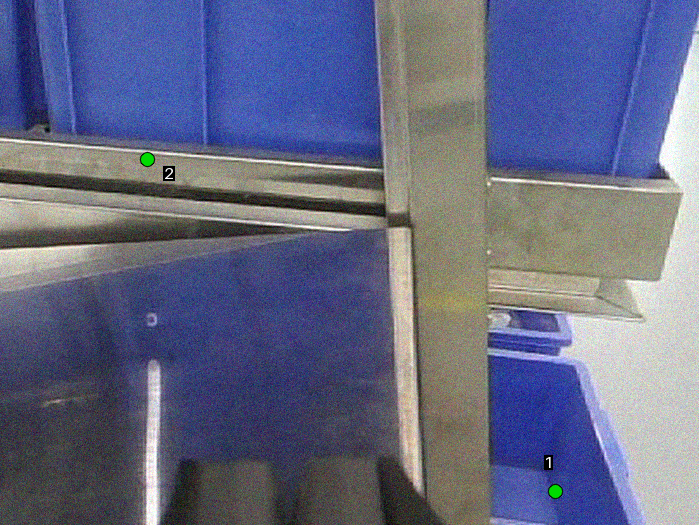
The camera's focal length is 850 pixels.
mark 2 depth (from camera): 56.5 centimeters
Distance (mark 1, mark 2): 89.5 centimeters
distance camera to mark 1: 124.1 centimeters
